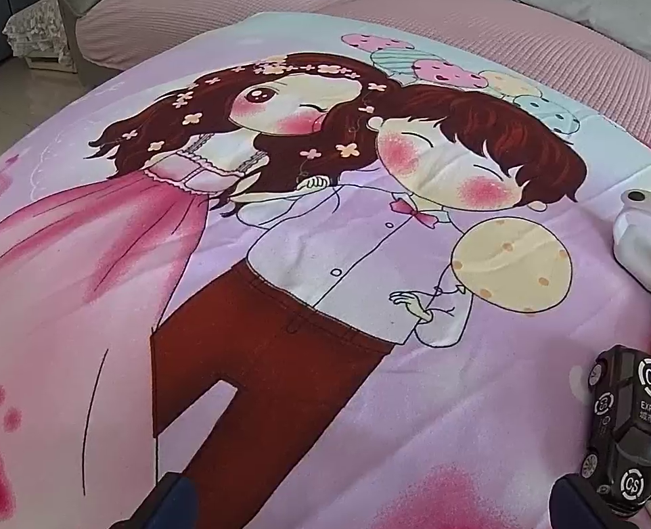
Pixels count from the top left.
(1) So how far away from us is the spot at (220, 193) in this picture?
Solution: Estimated at 215 millimetres.
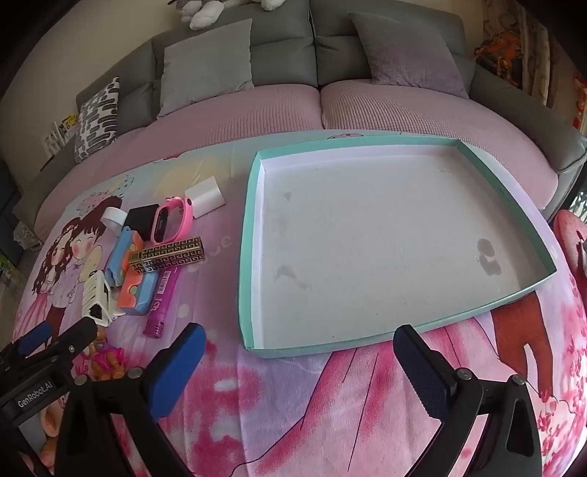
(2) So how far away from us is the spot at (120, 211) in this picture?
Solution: Estimated at 229 millimetres.
